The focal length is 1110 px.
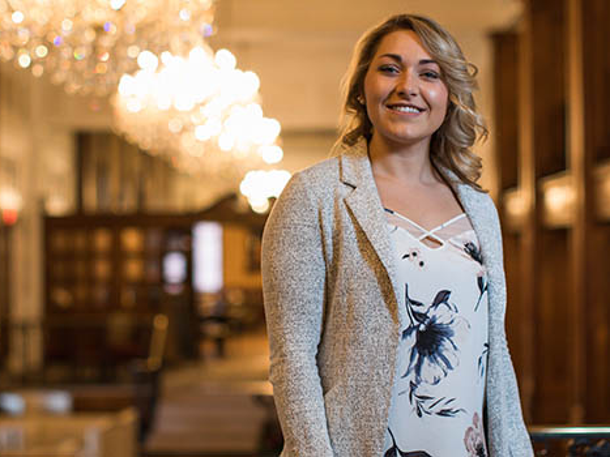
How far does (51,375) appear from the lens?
594 inches

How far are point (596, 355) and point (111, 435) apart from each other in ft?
13.0

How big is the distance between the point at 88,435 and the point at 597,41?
499cm

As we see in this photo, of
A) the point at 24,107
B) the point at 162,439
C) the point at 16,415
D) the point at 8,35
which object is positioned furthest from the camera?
the point at 24,107

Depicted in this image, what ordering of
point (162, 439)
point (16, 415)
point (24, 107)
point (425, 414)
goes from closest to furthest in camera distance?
point (425, 414) < point (16, 415) < point (162, 439) < point (24, 107)

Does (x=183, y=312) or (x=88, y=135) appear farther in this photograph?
(x=88, y=135)

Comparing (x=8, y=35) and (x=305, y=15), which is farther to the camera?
(x=305, y=15)

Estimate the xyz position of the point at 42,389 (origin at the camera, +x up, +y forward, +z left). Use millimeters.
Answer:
(-2002, 13715, 3258)

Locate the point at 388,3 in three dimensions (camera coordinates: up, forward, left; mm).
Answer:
(2456, 12157, -910)

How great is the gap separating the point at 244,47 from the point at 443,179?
518 inches

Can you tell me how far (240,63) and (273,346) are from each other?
14.2 m

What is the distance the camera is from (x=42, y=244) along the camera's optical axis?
16.0 meters

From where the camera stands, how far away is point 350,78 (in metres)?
2.10

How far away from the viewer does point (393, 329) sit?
1.88 metres

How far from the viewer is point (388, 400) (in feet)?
6.16

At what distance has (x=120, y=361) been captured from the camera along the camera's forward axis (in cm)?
1477

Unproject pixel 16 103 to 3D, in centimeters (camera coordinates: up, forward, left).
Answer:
(168, 1491, 390)

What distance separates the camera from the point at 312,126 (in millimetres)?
16448

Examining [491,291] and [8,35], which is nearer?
[491,291]

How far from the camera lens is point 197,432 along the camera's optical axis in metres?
12.3

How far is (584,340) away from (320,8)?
5.27 metres

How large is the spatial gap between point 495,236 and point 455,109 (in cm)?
25

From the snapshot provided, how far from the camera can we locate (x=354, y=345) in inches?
74.3
